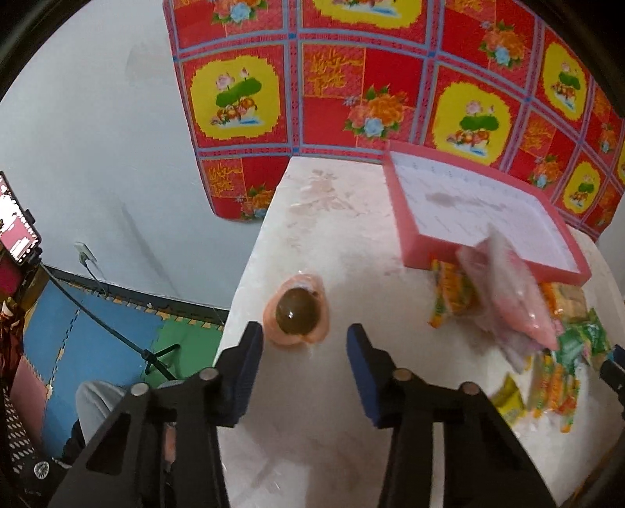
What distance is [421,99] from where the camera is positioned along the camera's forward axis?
0.19 meters

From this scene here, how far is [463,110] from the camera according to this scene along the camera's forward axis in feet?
0.62

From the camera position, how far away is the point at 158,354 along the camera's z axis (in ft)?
2.14

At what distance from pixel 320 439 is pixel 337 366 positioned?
0.04m

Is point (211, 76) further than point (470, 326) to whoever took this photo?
Yes

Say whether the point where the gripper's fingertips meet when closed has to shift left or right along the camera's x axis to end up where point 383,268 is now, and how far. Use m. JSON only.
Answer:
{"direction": "right", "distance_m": 0.058}

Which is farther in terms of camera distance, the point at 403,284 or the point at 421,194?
the point at 421,194

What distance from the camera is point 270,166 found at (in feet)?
0.96

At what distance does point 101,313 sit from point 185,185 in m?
0.86

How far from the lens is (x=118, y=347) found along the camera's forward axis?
666mm

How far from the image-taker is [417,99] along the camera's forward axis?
19.6 cm

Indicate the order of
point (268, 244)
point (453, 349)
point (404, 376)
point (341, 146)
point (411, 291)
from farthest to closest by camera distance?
point (341, 146) > point (268, 244) > point (411, 291) > point (453, 349) > point (404, 376)

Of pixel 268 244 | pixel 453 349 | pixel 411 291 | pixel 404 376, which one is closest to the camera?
pixel 404 376

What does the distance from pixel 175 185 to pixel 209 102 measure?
16.7cm

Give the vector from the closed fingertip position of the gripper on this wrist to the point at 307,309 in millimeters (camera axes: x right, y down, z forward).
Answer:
(3, -11, 1)

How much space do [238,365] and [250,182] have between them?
11.18 inches

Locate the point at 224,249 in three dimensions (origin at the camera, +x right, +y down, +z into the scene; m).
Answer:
(-0.151, -0.034, 0.448)

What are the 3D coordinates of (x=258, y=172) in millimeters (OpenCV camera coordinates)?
(-60, -127, 301)

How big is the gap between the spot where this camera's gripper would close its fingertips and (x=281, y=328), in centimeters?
1.2

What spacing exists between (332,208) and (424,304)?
113 millimetres

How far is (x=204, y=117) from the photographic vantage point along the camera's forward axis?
0.24 m

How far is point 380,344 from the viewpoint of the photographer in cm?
13.0

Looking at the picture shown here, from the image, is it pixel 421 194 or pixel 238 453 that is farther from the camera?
pixel 421 194

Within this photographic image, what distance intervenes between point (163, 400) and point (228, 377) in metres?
0.03

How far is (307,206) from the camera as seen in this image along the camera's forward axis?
0.679 feet

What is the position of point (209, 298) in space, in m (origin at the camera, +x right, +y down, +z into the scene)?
(-0.258, 0.089, 0.623)

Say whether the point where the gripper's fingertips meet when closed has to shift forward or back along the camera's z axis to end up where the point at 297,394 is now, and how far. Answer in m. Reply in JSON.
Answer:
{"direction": "back", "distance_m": 0.018}
